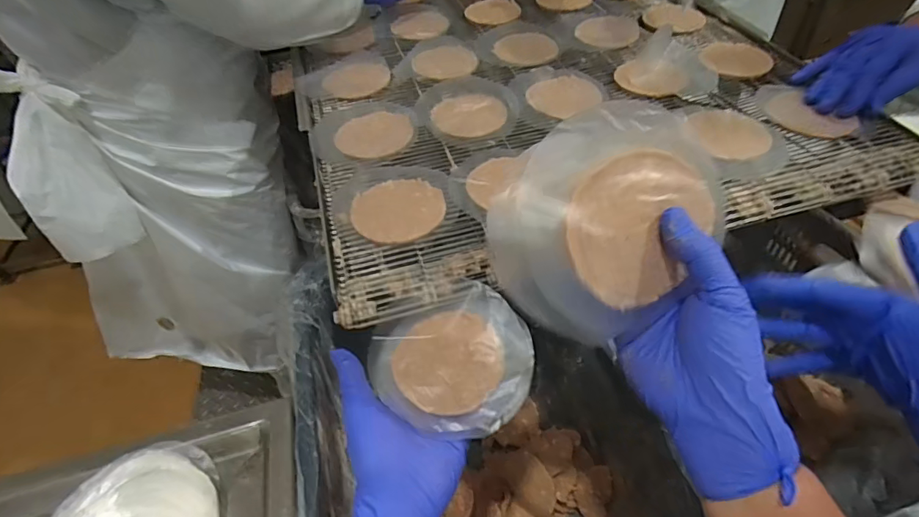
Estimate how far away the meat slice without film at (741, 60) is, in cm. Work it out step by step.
Opposite edges: (698, 56), (774, 64)
Actual size ≈ 9.6 cm
Size in the image = sqrt((774 - 698)^2 + (64 - 56)^2) = 76 px
Focal length ≈ 480 px
Distance = focal length * actual size / size in the image = 480 * 9.6 / 76 = 60.6 cm
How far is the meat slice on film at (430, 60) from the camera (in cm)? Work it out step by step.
Opposite edges: (392, 73), (478, 59)
Actual size ≈ 11.7 cm
Size in the image = sqrt((478 - 392)^2 + (73 - 59)^2) = 87 px
Distance = focal length * actual size / size in the image = 480 * 11.7 / 87 = 64.6 cm
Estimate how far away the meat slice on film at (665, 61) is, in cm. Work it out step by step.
Opposite edges: (653, 32), (710, 91)
Actual size ≈ 10.1 cm
Size in the image = sqrt((710 - 653)^2 + (91 - 32)^2) = 82 px
Distance = focal length * actual size / size in the image = 480 * 10.1 / 82 = 59.1 cm
